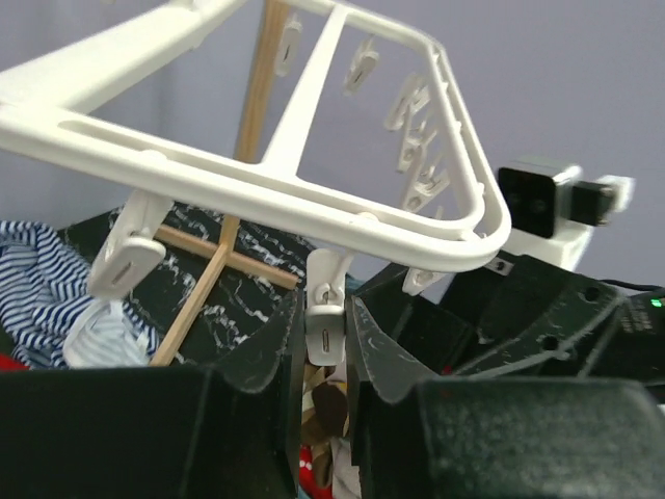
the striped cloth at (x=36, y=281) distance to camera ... 52.3 centimetres
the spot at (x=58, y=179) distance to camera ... 59.6 centimetres
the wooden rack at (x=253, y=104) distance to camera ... 51.1 centimetres
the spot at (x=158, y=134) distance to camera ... 69.0 centimetres
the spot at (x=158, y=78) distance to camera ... 62.2 centimetres
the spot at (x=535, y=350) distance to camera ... 18.0 centimetres
